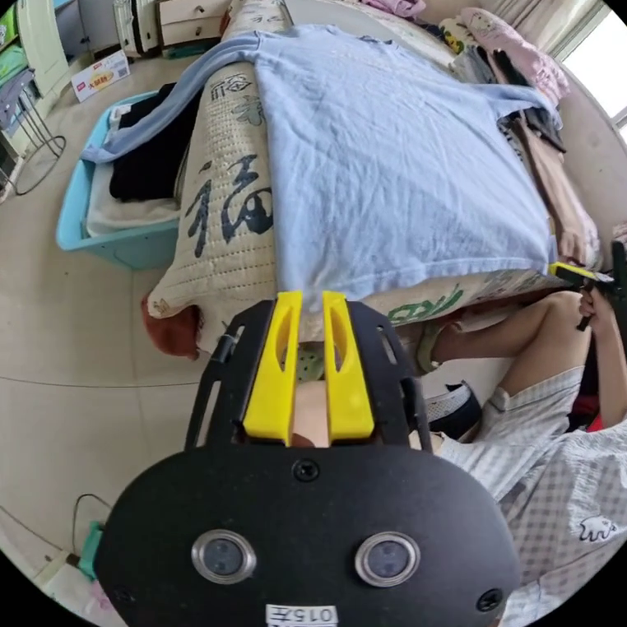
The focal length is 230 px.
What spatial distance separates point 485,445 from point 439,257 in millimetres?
342

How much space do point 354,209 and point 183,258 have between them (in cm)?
15.3

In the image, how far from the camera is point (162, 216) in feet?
1.197

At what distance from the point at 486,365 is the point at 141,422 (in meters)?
1.238

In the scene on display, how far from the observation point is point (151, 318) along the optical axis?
24.3cm

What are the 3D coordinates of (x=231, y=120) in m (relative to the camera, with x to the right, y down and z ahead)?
(-0.093, -0.214, 0.191)

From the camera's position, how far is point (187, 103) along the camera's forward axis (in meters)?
0.269

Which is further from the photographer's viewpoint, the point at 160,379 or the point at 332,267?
the point at 160,379

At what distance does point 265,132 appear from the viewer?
189mm

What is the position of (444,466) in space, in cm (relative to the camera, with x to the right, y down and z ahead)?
(3.4, 4.1, 4.8)

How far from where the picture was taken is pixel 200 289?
182mm

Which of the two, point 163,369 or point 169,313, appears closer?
point 169,313

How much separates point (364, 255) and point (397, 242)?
37 millimetres

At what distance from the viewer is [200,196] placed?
18.0cm

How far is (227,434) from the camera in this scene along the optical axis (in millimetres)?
61

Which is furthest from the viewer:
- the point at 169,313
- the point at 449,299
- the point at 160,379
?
the point at 160,379

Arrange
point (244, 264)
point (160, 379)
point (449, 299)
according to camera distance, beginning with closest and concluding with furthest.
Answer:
1. point (244, 264)
2. point (449, 299)
3. point (160, 379)

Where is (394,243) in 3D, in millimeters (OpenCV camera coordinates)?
(72, -61, 191)

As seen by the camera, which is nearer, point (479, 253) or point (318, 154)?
point (318, 154)

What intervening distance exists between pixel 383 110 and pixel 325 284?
0.861 ft

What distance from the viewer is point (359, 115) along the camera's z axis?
20.6 cm

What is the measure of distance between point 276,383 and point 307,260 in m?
0.114

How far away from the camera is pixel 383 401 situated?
7.1 centimetres
